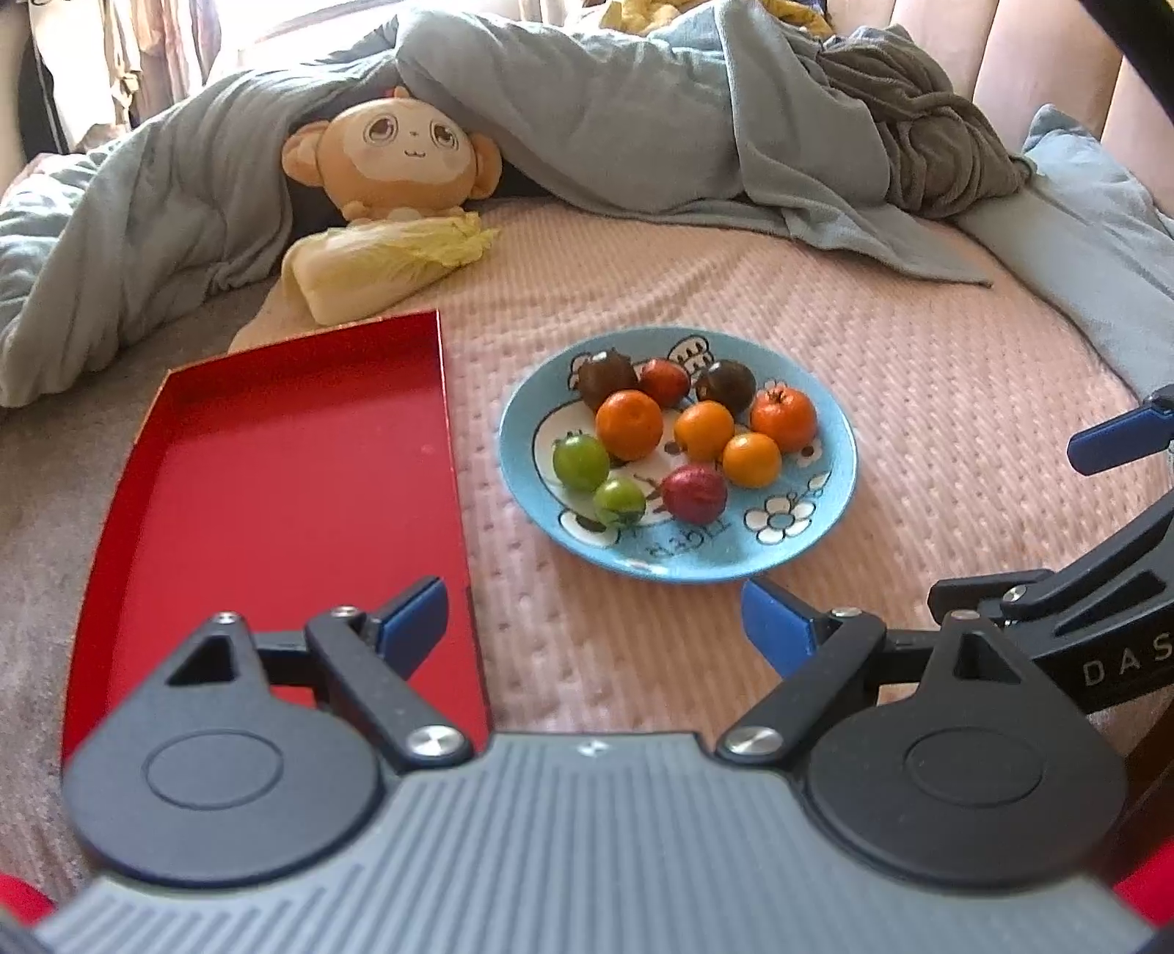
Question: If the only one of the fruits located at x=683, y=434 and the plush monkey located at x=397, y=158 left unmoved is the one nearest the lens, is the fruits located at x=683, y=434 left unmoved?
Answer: yes

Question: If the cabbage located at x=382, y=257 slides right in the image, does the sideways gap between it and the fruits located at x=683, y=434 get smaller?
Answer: yes

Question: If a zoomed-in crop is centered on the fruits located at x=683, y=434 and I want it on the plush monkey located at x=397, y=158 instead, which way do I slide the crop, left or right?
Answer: left

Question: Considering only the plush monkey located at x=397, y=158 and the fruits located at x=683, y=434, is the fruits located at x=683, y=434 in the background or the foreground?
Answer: the foreground

